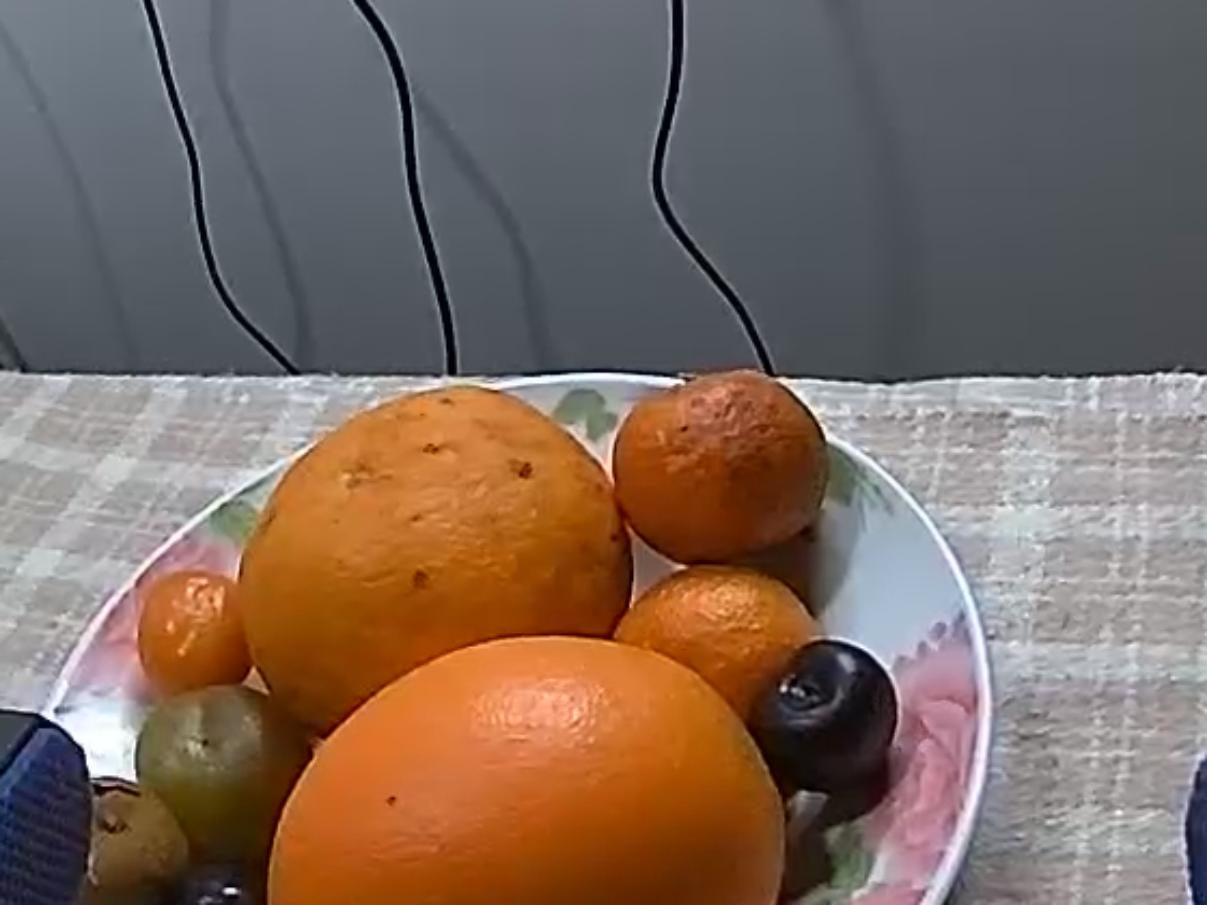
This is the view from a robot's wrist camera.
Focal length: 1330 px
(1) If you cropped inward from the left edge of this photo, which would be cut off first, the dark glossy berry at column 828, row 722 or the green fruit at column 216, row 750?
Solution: The green fruit
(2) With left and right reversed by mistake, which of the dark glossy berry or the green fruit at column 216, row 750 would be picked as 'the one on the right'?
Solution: The green fruit
